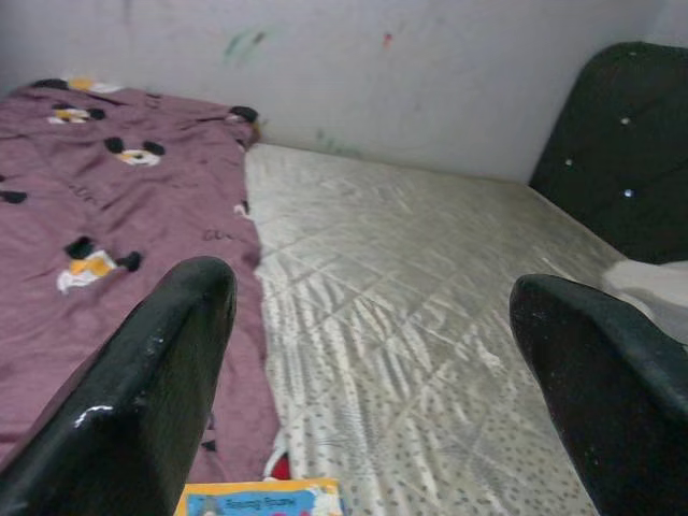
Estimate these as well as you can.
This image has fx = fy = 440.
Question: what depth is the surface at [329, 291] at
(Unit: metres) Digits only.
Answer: 0.789

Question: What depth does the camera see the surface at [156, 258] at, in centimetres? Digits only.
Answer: 72.2

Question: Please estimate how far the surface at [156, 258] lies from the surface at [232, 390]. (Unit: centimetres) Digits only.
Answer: 31.3

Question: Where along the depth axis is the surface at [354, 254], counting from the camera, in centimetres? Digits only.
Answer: 92.7

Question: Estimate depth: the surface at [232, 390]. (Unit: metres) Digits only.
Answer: 0.518

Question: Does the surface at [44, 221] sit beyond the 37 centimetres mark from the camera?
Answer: yes

